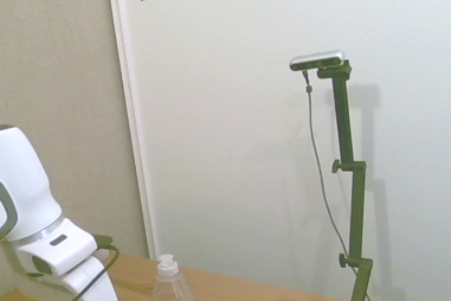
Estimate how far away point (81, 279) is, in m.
0.546
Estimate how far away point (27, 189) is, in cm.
54.6
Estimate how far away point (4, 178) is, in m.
0.529
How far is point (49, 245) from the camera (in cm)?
55.7
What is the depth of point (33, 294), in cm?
66.6
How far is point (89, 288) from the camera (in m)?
0.549
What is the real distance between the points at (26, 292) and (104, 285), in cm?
17.9
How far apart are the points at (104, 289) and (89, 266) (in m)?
0.034
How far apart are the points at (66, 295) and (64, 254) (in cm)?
7.2
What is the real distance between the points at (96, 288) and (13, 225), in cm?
12.0
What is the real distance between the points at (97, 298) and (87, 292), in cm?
1.6
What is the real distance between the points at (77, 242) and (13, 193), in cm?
9.2
